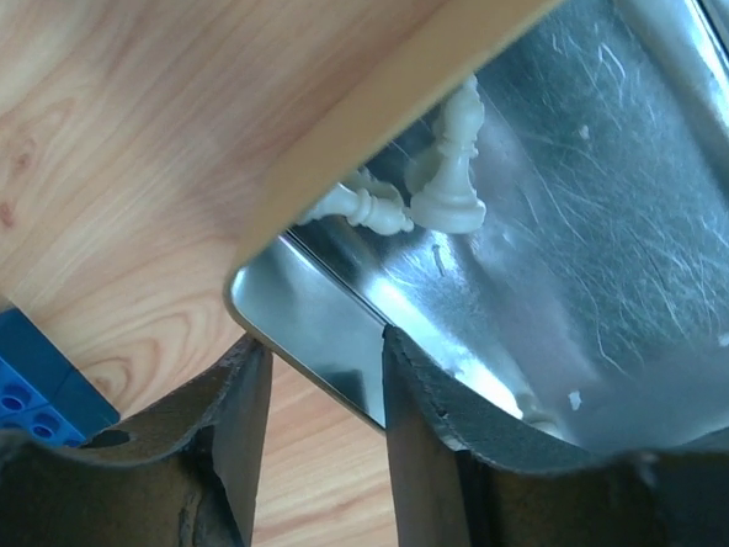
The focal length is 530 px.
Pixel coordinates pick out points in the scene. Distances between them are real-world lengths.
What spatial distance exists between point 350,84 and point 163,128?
0.053 meters

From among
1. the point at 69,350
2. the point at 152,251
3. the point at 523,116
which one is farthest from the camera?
the point at 69,350

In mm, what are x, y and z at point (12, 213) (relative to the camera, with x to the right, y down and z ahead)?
(-111, -19, 160)

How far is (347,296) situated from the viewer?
0.549ft

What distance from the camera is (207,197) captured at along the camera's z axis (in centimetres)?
15.6

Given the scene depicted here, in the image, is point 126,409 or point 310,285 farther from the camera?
point 126,409

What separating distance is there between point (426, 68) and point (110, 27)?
0.275ft

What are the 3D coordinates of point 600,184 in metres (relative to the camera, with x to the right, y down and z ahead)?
(0.065, -0.025, 0.151)

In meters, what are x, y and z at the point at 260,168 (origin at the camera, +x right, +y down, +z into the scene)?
(-0.030, -0.030, 0.151)

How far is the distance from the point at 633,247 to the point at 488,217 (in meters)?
0.046

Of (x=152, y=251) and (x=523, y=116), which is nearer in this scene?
(x=523, y=116)

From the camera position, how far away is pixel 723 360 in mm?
186

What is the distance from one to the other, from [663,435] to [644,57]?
0.474 feet

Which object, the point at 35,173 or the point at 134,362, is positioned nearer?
the point at 35,173

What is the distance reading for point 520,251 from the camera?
6.48 inches

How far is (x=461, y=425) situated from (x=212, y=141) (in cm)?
10.5

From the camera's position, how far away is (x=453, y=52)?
9.5 cm

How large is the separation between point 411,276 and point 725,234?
91mm

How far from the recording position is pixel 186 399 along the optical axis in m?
0.088

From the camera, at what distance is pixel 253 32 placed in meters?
0.129

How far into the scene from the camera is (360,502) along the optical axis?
251 millimetres

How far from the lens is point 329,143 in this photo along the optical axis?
116 mm

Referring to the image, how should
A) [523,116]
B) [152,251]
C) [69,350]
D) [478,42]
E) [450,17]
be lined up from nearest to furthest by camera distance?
[478,42] → [450,17] → [523,116] → [152,251] → [69,350]
